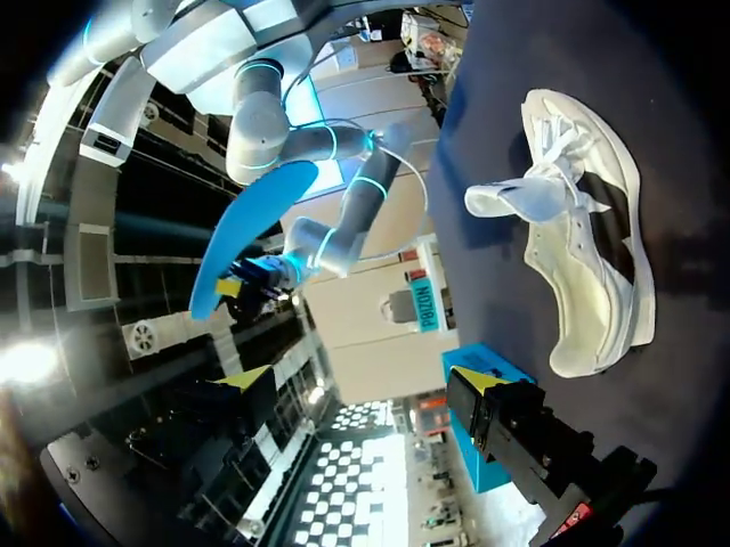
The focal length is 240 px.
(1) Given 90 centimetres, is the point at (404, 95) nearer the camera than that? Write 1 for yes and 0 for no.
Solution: 0
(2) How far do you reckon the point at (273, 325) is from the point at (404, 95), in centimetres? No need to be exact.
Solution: ~604 centimetres
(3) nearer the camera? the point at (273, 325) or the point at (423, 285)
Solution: The point at (423, 285)
